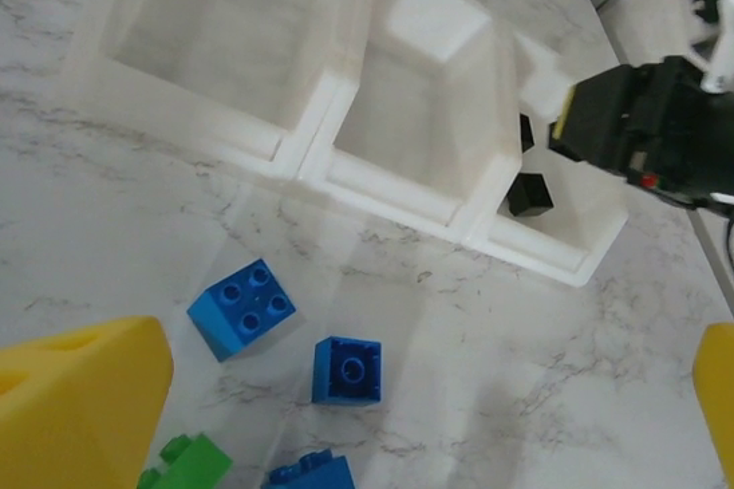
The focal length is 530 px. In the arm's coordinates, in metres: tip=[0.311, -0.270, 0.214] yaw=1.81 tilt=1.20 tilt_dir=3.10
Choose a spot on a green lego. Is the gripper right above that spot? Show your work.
Green lego: pixel (197, 464)
Spot straight below the gripper: (187, 446)
Offset right in the image ≈ 0.006 m
Offset up in the image ≈ -0.007 m
Image right, in the arm's axes = (cos(yaw), sin(yaw)) = (cos(1.81), sin(1.81)) = (-0.237, 0.972)
Image up, in the arm's axes = (-sin(yaw), cos(yaw)) = (-0.972, -0.237)
Move = offset right × image right + offset up × image up = 0.006 × (-0.237, 0.972) + (-0.007) × (-0.972, -0.237) = (0.005, 0.007) m
Goal = tip + move = (0.311, -0.270) + (0.005, 0.007) = (0.316, -0.263) m
Length of the move = √(0.005² + 0.007²) = 0.009 m
Lined up (within 0.02 m)? 0.009 < 0.02, so yes
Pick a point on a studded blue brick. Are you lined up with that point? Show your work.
Studded blue brick: pixel (248, 303)
Spot straight below the gripper: (187, 446)
Offset right in the image ≈ 0.010 m
Offset up in the image ≈ 0.060 m
Image right, in the arm's axes = (cos(yaw), sin(yaw)) = (cos(1.81), sin(1.81)) = (-0.237, 0.972)
Image up, in the arm's axes = (-sin(yaw), cos(yaw)) = (-0.972, -0.237)
Move = offset right × image right + offset up × image up = 0.010 × (-0.237, 0.972) + 0.060 × (-0.972, -0.237) = (-0.061, -0.004) m
Goal = tip + move = (0.311, -0.270) + (-0.061, -0.004) = (0.250, -0.274) m
Length of the move = √((-0.061)² + (-0.004)²) = 0.061 m
Lined up (within 0.02 m)? 0.061 ≥ 0.02, so no
